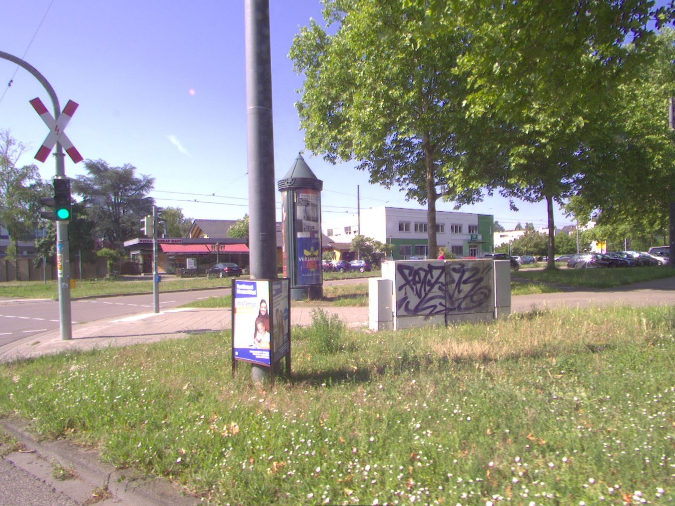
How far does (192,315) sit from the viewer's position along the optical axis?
12.4 meters

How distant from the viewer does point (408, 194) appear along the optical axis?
24719 millimetres

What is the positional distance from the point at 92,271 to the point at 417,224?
51503 mm

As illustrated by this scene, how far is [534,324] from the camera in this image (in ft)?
27.4

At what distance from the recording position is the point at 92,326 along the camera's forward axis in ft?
34.8

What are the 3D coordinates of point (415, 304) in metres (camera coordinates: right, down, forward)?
(1.60, 1.02, 8.43)

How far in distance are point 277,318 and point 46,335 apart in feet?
24.0

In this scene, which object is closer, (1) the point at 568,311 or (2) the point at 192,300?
(1) the point at 568,311

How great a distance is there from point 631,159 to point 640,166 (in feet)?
10.6

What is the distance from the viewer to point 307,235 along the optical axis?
1547 cm

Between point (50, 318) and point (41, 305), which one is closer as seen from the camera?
point (50, 318)

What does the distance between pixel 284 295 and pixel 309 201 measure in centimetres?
1086

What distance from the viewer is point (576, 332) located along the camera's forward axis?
22.5 feet

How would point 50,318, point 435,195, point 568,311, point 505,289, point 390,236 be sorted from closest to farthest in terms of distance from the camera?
point 505,289 < point 568,311 < point 50,318 < point 435,195 < point 390,236

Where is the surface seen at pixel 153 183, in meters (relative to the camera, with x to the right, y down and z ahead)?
(-32.44, -11.77, 75.14)

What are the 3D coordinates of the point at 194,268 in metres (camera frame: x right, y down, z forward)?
(-15.02, 1.59, 44.45)

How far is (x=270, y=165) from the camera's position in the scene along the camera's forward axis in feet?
15.3

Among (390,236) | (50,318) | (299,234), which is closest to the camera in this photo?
(50,318)

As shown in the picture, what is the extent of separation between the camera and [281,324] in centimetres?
475

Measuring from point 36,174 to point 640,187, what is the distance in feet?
169

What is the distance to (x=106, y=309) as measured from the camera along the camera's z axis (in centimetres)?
1433

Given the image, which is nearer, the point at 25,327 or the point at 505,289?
the point at 505,289

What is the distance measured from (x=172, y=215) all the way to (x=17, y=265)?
4074cm
